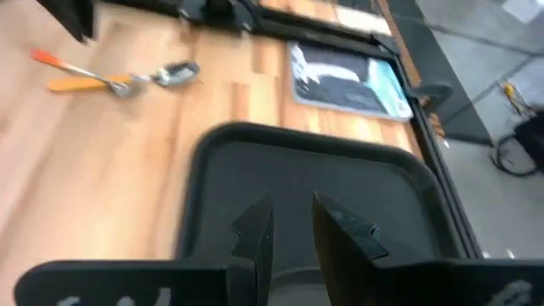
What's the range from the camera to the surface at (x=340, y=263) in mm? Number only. 81
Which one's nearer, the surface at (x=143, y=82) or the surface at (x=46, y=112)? surface at (x=46, y=112)
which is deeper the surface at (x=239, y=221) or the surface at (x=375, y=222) surface at (x=375, y=222)
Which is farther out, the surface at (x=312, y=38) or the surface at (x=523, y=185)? surface at (x=523, y=185)
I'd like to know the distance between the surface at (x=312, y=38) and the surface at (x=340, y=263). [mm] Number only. 517
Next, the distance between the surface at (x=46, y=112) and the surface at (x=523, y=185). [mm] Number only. 2380
